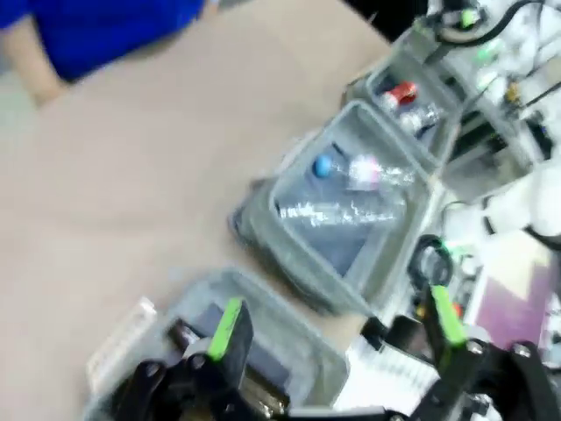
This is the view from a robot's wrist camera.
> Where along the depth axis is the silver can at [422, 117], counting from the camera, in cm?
64.3cm.
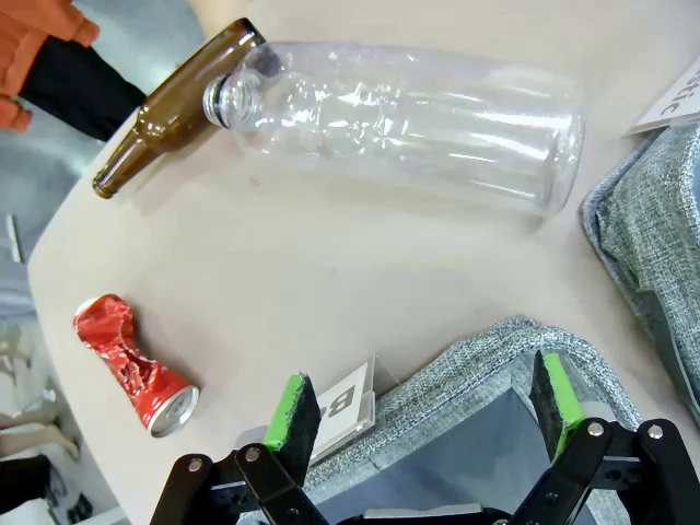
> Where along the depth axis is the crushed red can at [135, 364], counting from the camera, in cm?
25.4cm.
